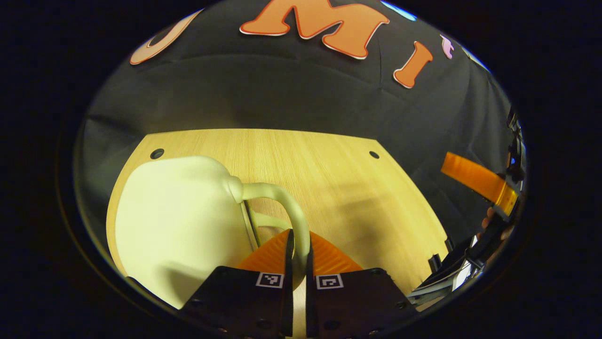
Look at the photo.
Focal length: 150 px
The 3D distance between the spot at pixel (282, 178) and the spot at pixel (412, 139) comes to 0.807m.
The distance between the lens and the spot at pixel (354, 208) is 0.401m.
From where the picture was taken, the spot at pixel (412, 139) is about 0.695m away.
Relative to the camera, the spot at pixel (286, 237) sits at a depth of 0.119m.
